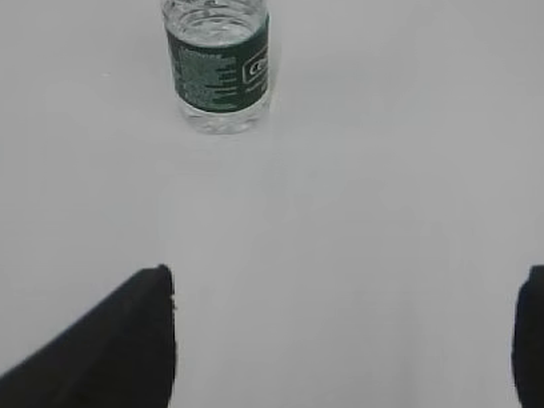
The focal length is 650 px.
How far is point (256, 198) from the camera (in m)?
0.40
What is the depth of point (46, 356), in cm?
8.4
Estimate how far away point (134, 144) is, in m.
0.41
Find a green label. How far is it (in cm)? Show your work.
Position in the image: (216, 79)
Edge pixels: (173, 75), (267, 63)
Apparent span = √((267 − 173)² + (75 − 63)²) = 95 px
Physical span ≈ 5.6 cm
Distance from the camera = focal length × physical span / apparent span = 650 × 5.6 / 95 = 38.3 cm
